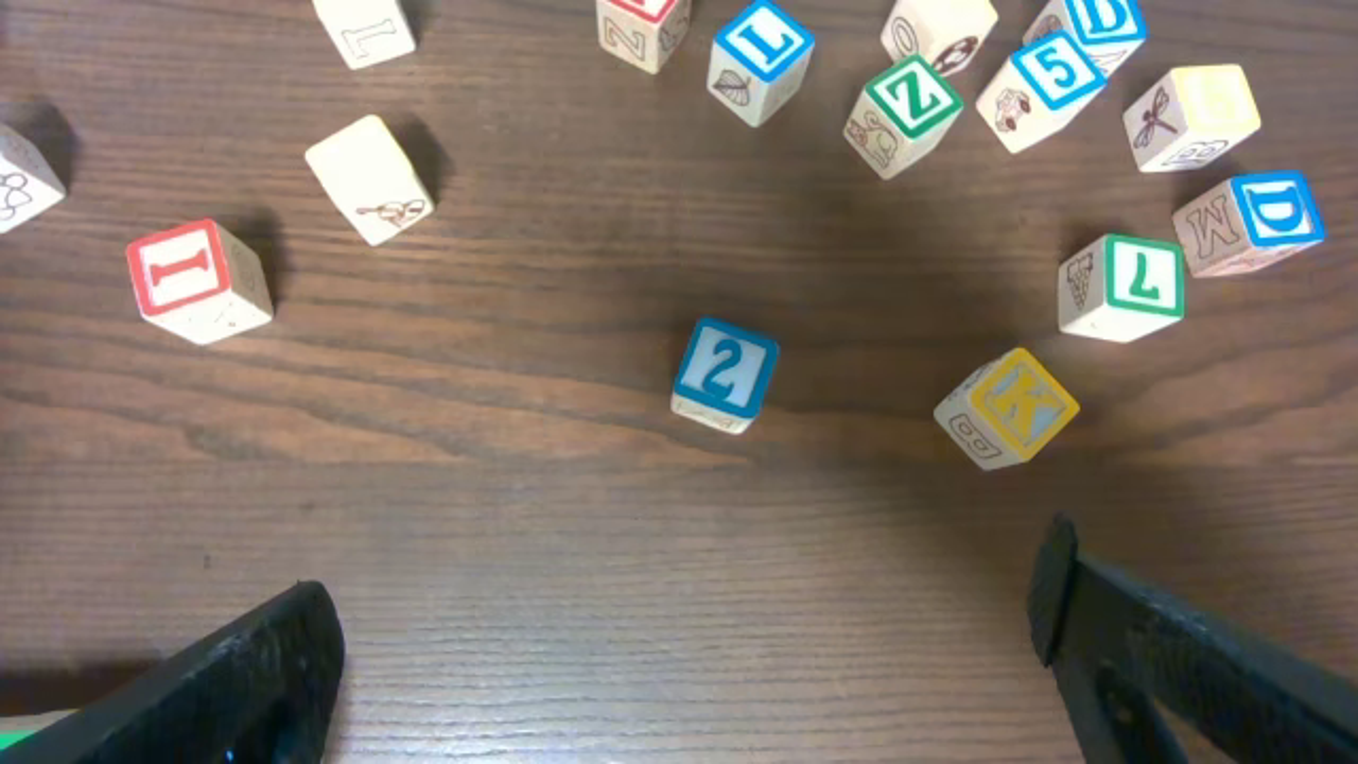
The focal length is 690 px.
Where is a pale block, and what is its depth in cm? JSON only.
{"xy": [200, 287], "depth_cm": 23.3}
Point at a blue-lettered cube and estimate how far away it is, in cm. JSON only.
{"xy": [1252, 221], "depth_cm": 26.0}
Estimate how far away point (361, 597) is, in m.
0.242
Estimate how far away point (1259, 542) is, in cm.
26.0
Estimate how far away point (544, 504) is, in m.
0.252
